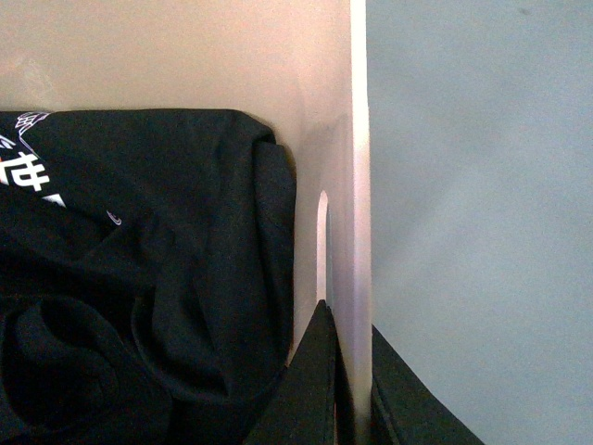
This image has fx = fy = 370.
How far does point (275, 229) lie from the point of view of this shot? ~20.4 centimeters
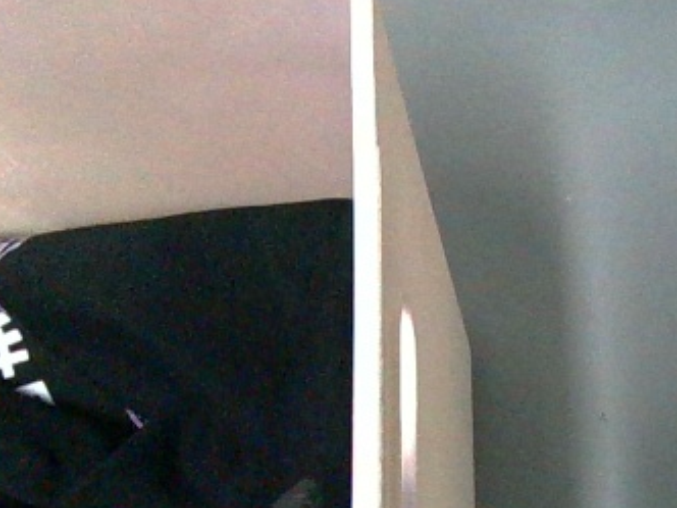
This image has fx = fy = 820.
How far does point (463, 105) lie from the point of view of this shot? ~37.0 centimeters
